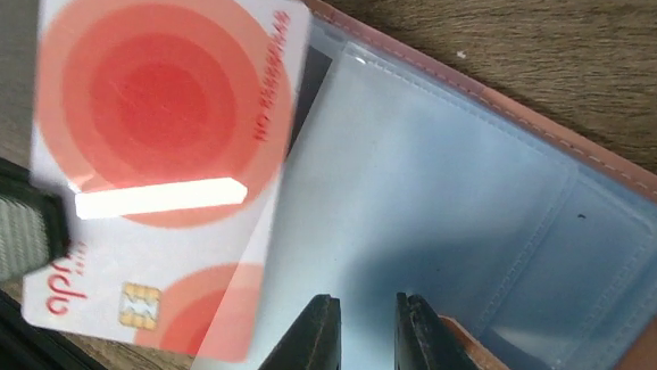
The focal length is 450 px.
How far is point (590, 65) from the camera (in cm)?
8.6
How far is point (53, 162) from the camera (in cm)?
9.6
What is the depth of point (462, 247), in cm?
9.0
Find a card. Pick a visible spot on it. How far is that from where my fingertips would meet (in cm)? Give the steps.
Where the fingertips would meet: at (368, 323), depth ≈ 9.5 cm
Card: at (167, 74), depth ≈ 9.2 cm
Forward = object depth − fingertip depth = 9.2 − 9.5 = -0.3 cm
Right of the fingertips ≈ -4.2 cm
Down from the fingertips ≈ -5.3 cm
Distance = √(forward² + right² + down²) = √((-0.3)² + (-4.2)² + (-5.3)²) = 6.8 cm
